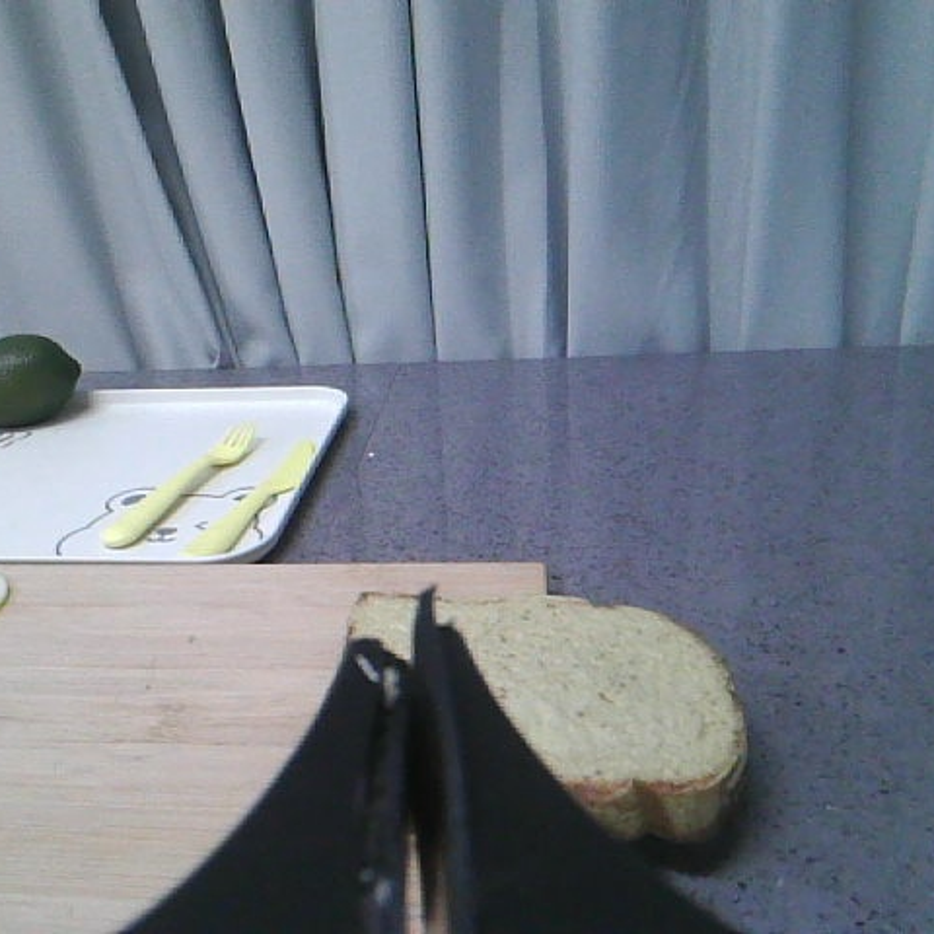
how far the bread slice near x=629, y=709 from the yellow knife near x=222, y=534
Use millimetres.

262 mm

